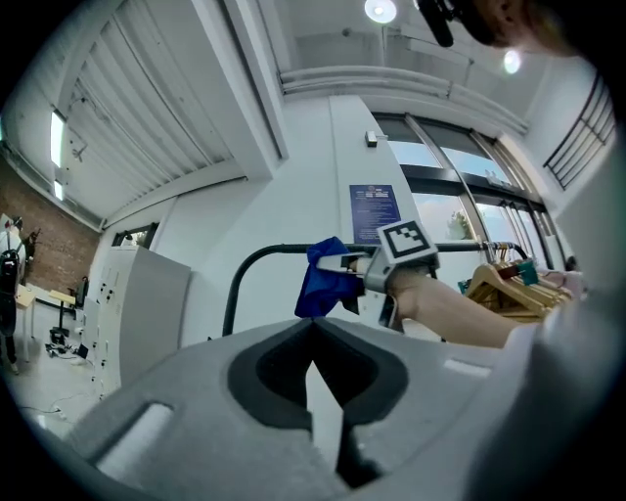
(1) Judging from the image, how far is the point at (217, 291) from the point at (413, 203)? Report lengths in centimeters. Roughly is fine. Reply in plain English.
Solution: Roughly 139 cm in a straight line.
(2) depth check: the point at (286, 180) beyond the point at (217, 291)? Write 1 for yes and 0 for no.
Solution: 1
(3) How far does the point at (245, 128) lie from the point of view of this shot? Report lengths in centimeters. Roughly is fine. Reply in plain English.
Solution: 74 cm from the camera.
(4) Taking depth into account, what's the distance between the point at (228, 308) and the point at (306, 118)? Report lengths in centimeters. Roughly is fine. Reply in plain English.
Solution: Around 219 cm.
(5) Need depth of the point at (413, 203) from the camera. Report lengths in centimeters. Roughly is fine. Reply in plain English.
Solution: Roughly 84 cm from the viewpoint.
